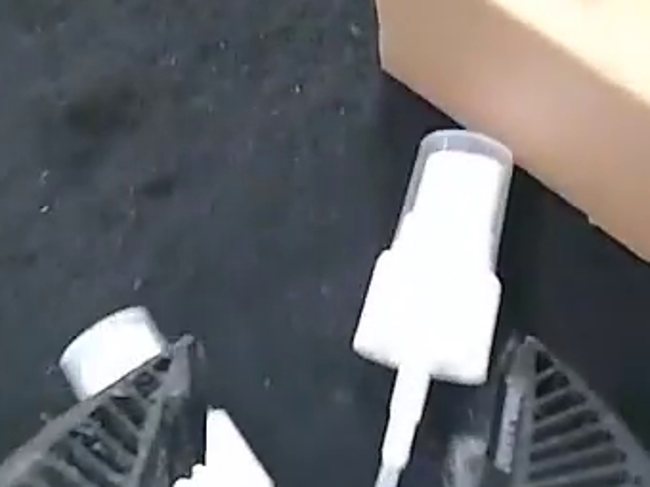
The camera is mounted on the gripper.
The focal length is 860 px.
The range from the camera to the surface at column 77, row 52 is 202 millimetres.
The surface at column 130, row 63 has a depth from the camera of 200 millimetres.
The estimated depth of the surface at column 37, row 23 from the camera is 206 millimetres.
Between the surface at column 75, row 193 and the surface at column 431, row 224, the nearer to the camera turns out to be the surface at column 431, row 224.
Looking through the camera, the surface at column 318, row 400 is about 175 millimetres away.
Measured from the camera, the surface at column 373, row 77 is 192 millimetres away.
A string stretched from the surface at column 77, row 52 to the surface at column 37, row 23 would measure 14 millimetres.
The estimated distance from the surface at column 431, row 224 to the surface at column 373, row 77 is 49 millimetres.
